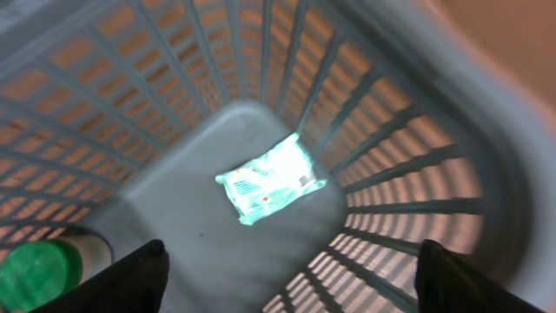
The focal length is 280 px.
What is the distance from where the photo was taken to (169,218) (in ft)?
1.209

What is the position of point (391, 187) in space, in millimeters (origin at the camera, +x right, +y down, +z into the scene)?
(103, 27, 257)

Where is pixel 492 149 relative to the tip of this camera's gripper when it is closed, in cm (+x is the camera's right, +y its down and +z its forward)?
(11.5, -3.8, 5.4)

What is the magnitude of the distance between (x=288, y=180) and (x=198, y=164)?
0.409 feet

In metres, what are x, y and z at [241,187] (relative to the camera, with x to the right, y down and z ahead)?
(-0.047, 0.038, 0.363)

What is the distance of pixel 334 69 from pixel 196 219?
26.1 cm

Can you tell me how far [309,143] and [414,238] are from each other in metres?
0.179

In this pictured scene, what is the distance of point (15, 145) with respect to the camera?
211 millimetres

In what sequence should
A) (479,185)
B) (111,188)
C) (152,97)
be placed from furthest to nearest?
(111,188) → (152,97) → (479,185)

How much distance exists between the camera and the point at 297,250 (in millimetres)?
362

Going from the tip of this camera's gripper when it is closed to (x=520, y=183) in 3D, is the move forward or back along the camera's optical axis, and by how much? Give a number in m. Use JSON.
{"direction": "forward", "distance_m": 0.043}

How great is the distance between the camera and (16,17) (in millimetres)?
154

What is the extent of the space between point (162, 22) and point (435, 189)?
9.33 inches

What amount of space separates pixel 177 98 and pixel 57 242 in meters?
0.191

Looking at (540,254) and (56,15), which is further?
(56,15)

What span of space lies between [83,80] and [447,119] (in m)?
0.251

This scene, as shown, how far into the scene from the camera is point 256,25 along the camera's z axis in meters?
0.246

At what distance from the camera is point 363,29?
16.9cm

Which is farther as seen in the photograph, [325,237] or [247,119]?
[247,119]

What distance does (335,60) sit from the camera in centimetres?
20.8

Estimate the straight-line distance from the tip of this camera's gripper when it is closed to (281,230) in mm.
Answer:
280

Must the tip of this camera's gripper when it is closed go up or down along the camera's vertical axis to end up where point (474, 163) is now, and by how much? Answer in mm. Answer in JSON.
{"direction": "up", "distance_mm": 30}

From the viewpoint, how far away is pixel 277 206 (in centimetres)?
36.8

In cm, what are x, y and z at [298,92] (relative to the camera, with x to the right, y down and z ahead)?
(2.0, -6.6, 28.9)

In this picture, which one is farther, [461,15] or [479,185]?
[461,15]

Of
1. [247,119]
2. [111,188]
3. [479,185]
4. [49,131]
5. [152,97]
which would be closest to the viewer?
[479,185]

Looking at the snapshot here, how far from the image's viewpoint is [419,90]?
16.8cm
